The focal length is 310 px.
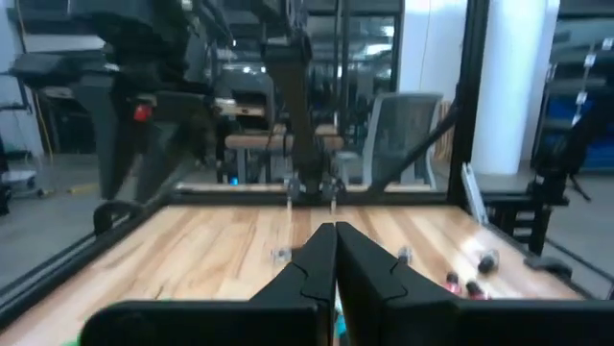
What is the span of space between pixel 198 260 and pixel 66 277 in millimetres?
181

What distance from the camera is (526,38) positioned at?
11.014 feet

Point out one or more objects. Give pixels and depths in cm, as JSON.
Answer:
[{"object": "desk", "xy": [222, 244], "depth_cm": 56.5}]

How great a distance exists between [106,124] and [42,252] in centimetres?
285.8

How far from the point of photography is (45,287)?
414 millimetres

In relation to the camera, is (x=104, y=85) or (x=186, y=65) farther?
(x=186, y=65)

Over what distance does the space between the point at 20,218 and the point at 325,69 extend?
3341 millimetres

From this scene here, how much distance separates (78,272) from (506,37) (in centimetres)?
421.1

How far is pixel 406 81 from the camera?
358.9 cm

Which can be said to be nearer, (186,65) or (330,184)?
(186,65)

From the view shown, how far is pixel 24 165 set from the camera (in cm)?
364.3

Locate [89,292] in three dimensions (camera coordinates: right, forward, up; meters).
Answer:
(-0.301, 0.422, -0.160)

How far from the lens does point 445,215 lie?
0.720 meters

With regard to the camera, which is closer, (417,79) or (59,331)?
(59,331)

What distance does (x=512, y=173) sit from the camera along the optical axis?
368.3cm

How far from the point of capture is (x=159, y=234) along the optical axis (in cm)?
59.8

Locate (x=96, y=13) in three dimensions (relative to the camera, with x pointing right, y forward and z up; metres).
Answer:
(-0.125, 0.180, 0.095)

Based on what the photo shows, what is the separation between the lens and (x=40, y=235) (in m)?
2.554
